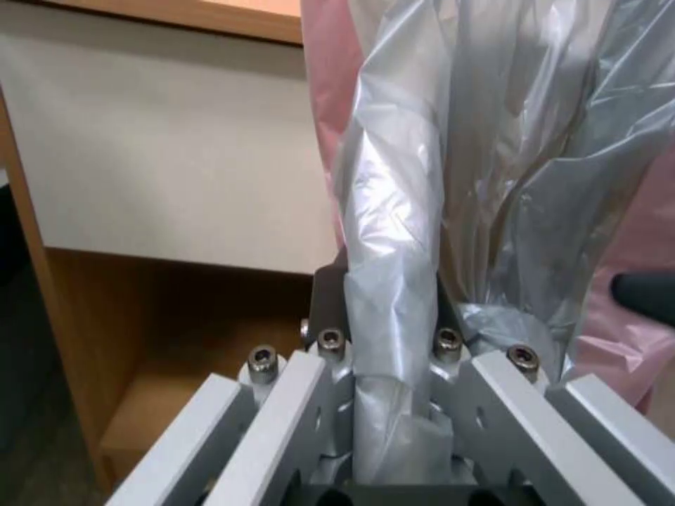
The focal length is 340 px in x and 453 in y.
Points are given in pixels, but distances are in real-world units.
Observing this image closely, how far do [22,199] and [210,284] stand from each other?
361 millimetres

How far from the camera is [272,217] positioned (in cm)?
28.7

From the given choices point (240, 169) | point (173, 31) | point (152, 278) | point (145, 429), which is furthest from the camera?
point (152, 278)

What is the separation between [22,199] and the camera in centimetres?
28.1

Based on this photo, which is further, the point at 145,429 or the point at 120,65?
the point at 145,429

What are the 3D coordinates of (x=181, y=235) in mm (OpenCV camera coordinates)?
(-132, -10, 292)

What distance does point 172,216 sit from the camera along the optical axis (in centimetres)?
28.4

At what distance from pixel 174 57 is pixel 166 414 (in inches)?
14.30

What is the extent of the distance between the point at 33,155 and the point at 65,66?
0.067 meters

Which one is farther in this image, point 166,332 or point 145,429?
point 166,332

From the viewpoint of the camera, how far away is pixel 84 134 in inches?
10.11

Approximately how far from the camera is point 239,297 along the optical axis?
620 mm

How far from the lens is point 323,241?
11.69 inches

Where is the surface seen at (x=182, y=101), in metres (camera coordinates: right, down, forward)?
(-0.112, -0.081, 0.248)

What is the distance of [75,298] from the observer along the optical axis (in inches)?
13.77

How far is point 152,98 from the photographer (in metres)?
0.247

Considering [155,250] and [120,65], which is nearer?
[120,65]

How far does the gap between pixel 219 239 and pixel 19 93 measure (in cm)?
15.7

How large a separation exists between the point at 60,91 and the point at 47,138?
0.109 ft

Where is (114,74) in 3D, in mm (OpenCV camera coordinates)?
(-157, -93, 240)

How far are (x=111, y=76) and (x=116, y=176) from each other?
5.8cm

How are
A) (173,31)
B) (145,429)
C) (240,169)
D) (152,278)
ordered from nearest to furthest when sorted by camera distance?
(173,31), (240,169), (145,429), (152,278)

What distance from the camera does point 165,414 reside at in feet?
1.498
